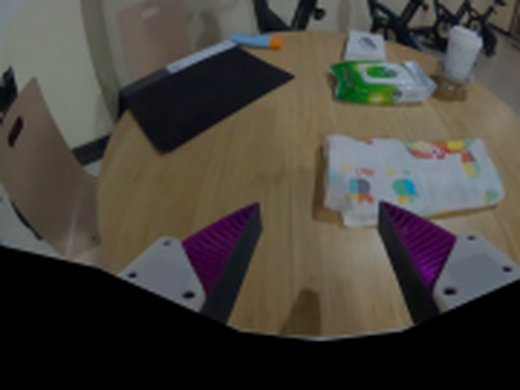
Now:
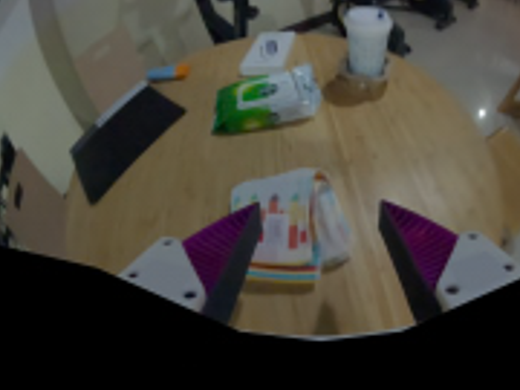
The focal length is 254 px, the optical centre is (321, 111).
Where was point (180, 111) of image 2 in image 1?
[286, 76]
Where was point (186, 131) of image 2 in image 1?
[301, 94]
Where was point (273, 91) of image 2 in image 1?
[393, 74]
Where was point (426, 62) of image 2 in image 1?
hidden
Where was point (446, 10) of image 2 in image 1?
hidden
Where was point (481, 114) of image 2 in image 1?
hidden
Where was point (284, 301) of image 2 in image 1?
hidden
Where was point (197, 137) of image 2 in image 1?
[317, 100]
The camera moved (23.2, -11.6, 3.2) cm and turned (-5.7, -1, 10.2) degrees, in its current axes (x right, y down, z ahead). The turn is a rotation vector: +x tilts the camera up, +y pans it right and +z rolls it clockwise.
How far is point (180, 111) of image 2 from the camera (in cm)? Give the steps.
Match in image 1: (286, 76)
Lens distortion: too large to triangulate
Depth: about 49.9 cm
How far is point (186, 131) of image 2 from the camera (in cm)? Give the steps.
Match in image 1: (301, 94)
Lens distortion: too large to triangulate
Depth: about 45.8 cm
